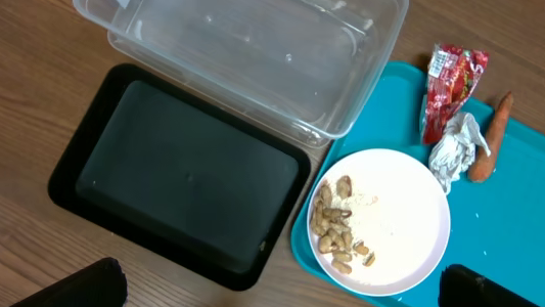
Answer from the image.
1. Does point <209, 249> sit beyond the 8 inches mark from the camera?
yes
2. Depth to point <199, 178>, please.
approx. 0.431 metres
